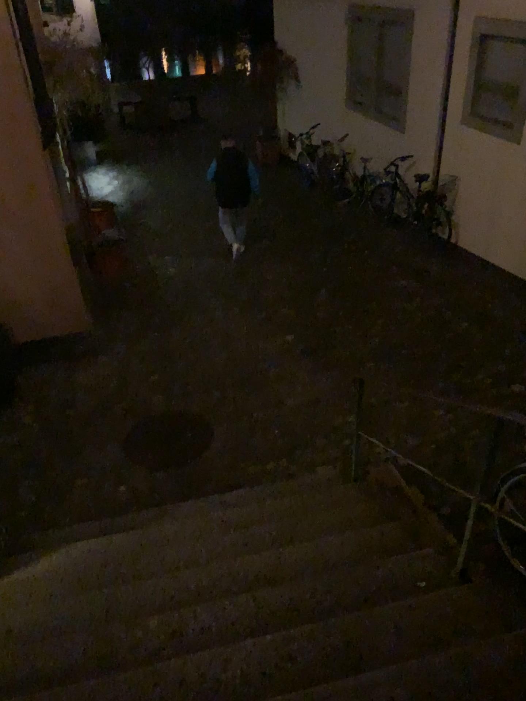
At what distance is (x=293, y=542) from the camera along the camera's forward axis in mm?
3020

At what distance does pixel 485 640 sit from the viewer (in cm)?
200

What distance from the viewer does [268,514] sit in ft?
11.3

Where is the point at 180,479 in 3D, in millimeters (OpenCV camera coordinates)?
(-584, 983, 4184)

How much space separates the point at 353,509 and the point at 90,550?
1.53m

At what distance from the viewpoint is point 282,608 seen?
241cm

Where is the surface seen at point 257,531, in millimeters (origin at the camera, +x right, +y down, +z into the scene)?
(-24, 1047, 3225)

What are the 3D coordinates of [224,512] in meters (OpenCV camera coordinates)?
(-0.23, 1.05, 3.59)

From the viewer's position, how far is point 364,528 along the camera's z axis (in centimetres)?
306

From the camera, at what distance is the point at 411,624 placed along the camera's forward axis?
2.16m

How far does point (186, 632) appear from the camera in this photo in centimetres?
231

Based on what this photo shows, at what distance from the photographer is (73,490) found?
4133mm

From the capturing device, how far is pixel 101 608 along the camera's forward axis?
263cm

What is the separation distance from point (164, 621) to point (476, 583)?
1.31m

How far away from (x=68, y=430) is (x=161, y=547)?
1.89 metres
